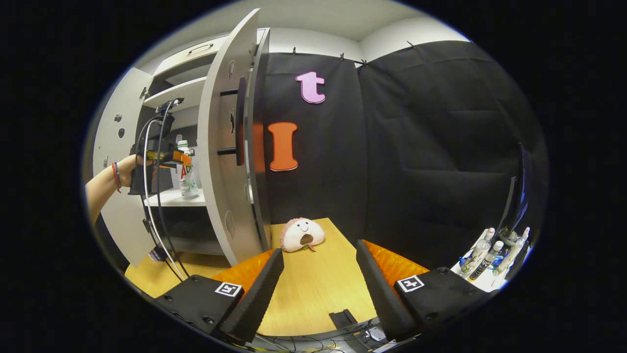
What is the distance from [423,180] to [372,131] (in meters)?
0.495

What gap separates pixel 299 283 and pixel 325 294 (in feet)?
0.354

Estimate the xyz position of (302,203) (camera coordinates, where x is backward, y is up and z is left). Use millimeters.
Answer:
(-968, -165, 72)

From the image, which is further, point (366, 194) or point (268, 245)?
point (366, 194)

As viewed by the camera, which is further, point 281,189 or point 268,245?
point 281,189

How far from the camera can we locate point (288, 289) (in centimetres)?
39.0

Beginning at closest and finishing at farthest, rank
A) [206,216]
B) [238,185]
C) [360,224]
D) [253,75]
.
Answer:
[238,185], [253,75], [206,216], [360,224]

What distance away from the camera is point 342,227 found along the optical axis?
3.502 ft

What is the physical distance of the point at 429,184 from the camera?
0.699m

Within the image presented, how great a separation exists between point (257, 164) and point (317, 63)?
0.978m

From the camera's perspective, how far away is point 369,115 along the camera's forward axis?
0.952 meters

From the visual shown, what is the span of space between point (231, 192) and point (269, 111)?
0.759 metres

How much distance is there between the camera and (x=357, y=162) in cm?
101.0

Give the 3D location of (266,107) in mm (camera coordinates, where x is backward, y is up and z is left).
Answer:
(-795, 489, 280)

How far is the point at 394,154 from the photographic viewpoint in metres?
0.861

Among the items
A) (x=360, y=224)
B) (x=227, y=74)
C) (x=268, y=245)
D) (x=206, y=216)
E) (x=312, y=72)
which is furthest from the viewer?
(x=360, y=224)

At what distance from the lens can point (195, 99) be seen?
44.4 cm

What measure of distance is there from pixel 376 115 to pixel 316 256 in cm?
100.5

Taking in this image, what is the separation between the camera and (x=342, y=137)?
3.142 ft

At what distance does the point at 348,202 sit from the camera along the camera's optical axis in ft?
3.421

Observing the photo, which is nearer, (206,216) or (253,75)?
(253,75)

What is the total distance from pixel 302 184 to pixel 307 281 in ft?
2.063

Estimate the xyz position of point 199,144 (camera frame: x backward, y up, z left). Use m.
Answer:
(-0.140, 0.047, 0.133)
